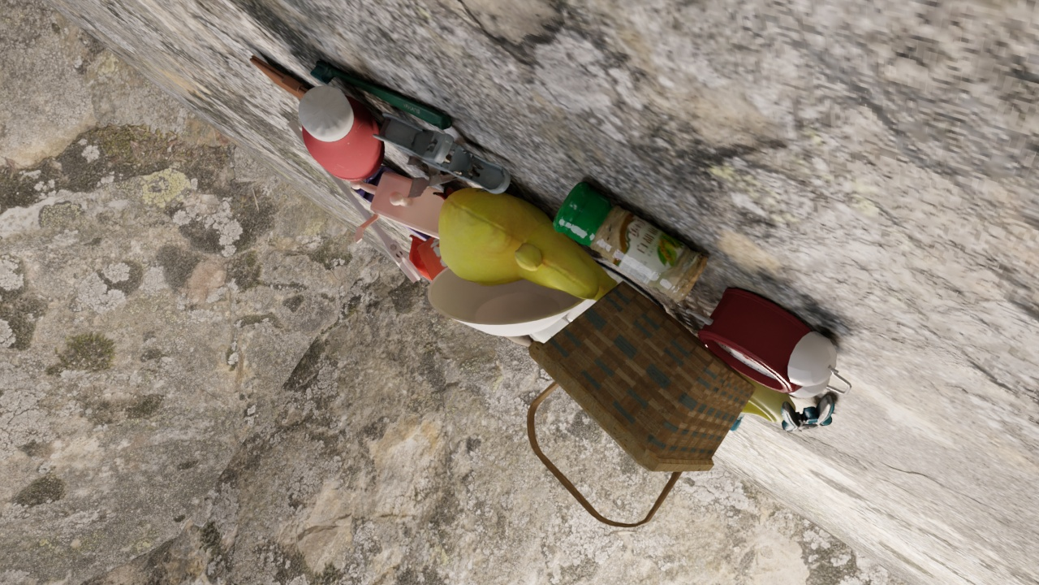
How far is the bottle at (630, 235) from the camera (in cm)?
54.3
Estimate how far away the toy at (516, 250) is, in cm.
70.8
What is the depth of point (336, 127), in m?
0.692
